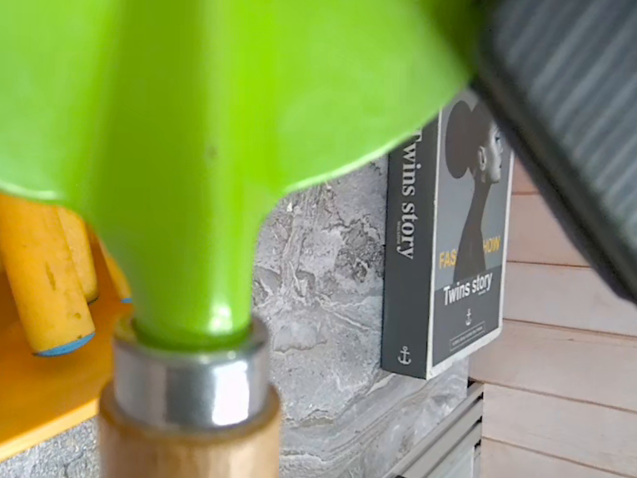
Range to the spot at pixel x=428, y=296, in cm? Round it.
around 47 centimetres
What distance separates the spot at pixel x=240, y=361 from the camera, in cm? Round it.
around 6 centimetres
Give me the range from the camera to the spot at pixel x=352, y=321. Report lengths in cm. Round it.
around 45 centimetres
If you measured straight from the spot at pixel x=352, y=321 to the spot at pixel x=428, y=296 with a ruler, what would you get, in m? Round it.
around 0.06 metres
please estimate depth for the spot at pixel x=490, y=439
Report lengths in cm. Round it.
around 74 centimetres
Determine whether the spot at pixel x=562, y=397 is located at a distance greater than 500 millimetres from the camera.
yes
